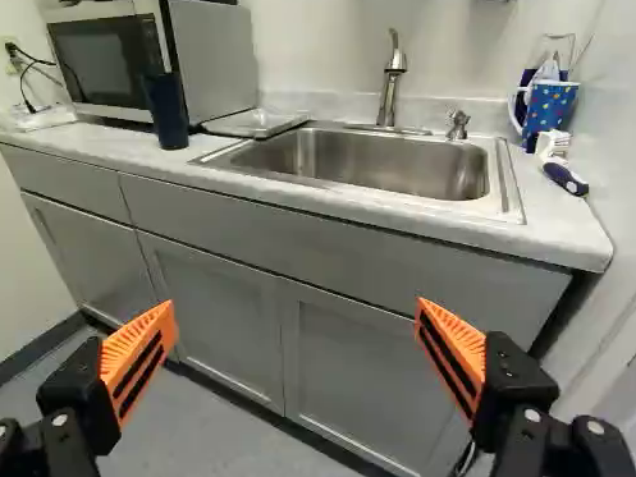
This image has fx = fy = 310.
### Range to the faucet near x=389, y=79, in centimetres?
85.2

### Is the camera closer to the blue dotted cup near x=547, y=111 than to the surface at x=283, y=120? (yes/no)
Yes

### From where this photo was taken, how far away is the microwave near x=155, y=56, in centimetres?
74.0

